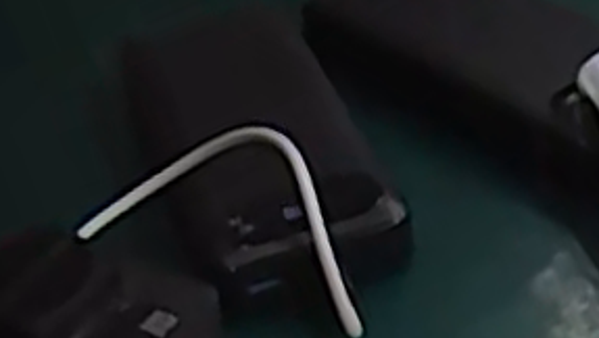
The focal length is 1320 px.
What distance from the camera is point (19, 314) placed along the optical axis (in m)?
0.386

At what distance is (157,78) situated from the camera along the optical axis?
103.4cm

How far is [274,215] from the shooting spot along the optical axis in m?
0.444

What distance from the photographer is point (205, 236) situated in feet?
1.476

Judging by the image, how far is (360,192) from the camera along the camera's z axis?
1.470 ft

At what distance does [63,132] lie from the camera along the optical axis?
1006 mm

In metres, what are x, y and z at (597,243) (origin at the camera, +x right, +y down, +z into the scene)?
(0.104, 0.026, 0.454)

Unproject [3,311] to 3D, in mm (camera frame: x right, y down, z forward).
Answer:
(-85, 41, 388)

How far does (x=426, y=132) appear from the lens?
20.24 inches

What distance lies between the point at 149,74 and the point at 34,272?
2.113 ft

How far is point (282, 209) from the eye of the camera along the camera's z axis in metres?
0.442

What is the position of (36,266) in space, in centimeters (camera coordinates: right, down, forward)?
(-7.9, 2.9, 40.4)

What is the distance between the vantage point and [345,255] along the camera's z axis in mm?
439
